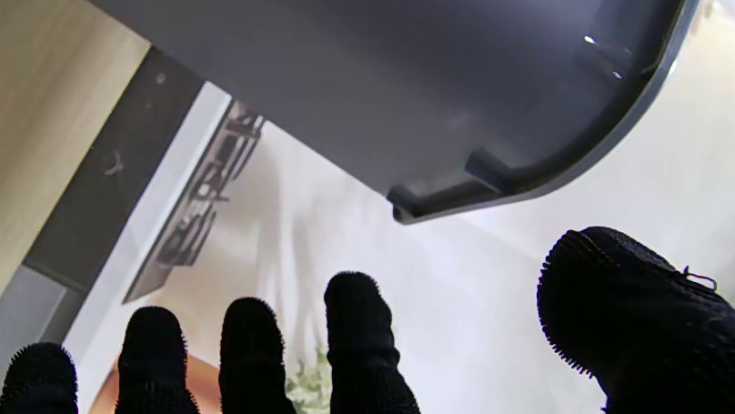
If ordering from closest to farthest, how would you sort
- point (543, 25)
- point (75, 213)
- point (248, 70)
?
point (543, 25) → point (248, 70) → point (75, 213)

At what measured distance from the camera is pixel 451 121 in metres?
0.20

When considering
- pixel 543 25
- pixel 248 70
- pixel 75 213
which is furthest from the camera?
pixel 75 213

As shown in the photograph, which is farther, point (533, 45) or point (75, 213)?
point (75, 213)

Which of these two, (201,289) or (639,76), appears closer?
(639,76)

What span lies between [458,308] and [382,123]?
1.081ft

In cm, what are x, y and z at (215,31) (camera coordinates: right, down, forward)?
(-7.3, -8.3, 23.2)

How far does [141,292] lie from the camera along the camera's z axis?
1.495 feet

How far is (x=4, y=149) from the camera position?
308 mm

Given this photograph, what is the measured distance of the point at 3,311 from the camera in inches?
16.98

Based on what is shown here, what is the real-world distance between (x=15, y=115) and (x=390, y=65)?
0.863 ft

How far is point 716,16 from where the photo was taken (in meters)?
0.64

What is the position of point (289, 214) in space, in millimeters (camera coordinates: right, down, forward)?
(-80, 8, 497)

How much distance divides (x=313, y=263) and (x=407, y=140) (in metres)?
0.29

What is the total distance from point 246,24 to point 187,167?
305 millimetres

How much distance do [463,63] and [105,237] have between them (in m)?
0.41

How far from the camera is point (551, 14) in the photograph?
15.9 cm

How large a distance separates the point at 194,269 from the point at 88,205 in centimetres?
12.4

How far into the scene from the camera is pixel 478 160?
8.06 inches

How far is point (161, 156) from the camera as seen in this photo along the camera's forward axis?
1.585 ft

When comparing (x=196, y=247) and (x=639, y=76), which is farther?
(x=196, y=247)

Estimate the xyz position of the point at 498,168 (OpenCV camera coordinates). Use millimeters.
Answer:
(49, -14, 202)

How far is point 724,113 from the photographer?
610mm
